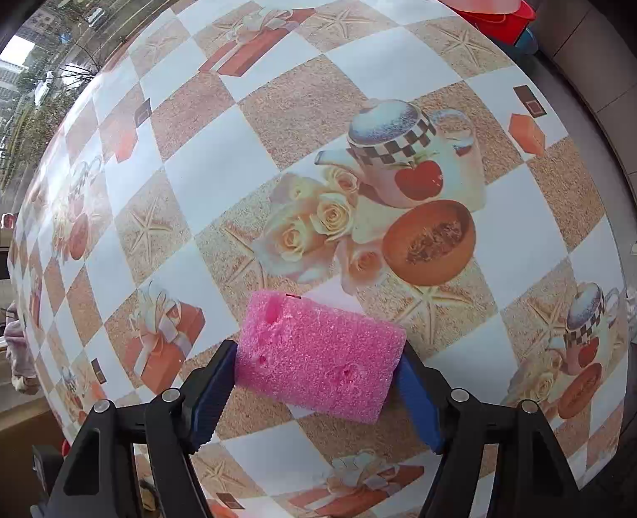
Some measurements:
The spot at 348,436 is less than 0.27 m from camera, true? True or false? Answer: true
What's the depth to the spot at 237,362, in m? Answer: 0.103 m, roughly.
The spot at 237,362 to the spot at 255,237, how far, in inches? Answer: They're about 2.6 in apart.
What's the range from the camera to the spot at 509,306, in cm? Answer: Estimated at 11.2 cm.
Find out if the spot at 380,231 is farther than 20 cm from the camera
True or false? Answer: false
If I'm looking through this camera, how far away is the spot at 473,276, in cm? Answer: Estimated at 11.7 cm.
